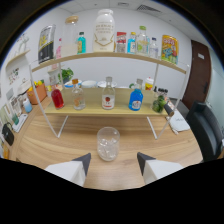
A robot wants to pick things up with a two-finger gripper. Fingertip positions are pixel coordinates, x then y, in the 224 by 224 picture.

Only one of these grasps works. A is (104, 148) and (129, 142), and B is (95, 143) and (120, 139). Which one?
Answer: B

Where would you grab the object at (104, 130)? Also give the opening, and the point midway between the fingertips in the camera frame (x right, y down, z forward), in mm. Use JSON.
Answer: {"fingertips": [[94, 140], [122, 141]], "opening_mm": 81, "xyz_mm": [-10, 82, 242]}

